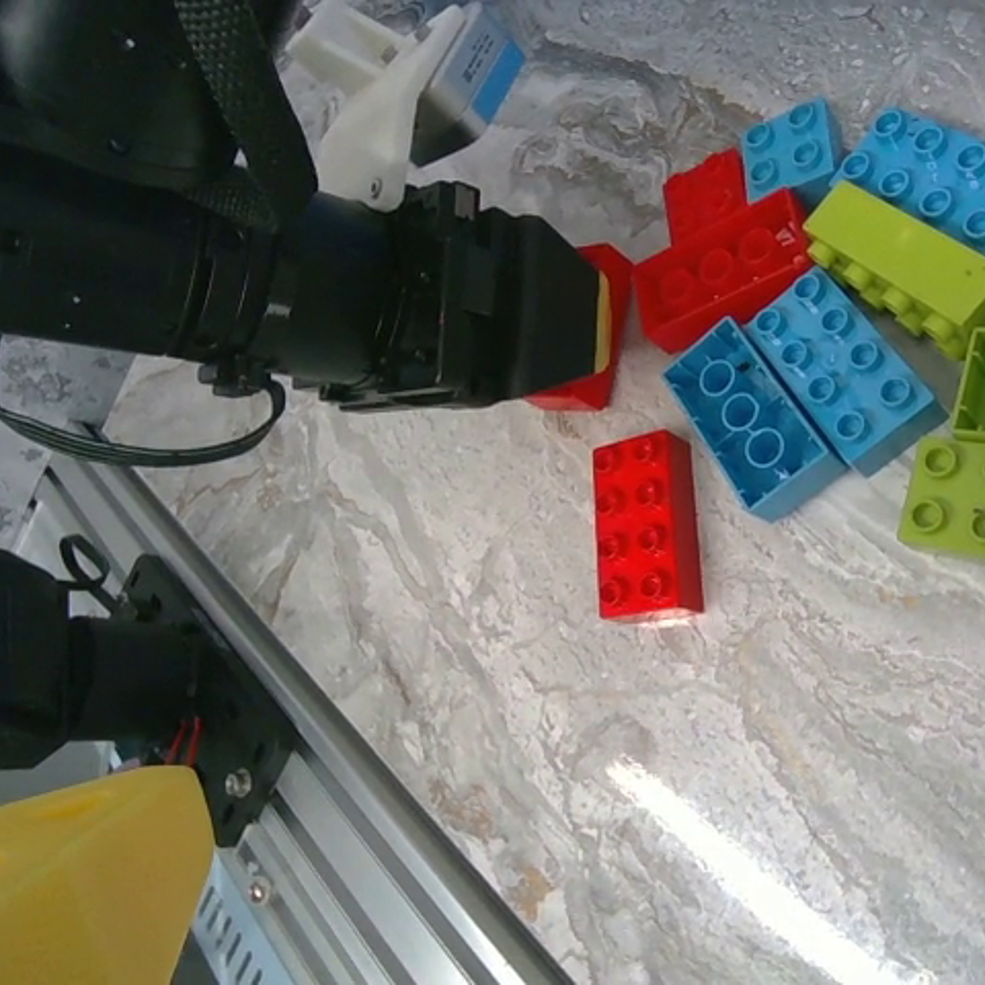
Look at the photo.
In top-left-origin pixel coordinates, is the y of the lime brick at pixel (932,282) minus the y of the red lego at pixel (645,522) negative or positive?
negative

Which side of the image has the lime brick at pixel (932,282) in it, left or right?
right

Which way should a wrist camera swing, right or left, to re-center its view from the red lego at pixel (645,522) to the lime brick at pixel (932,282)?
right

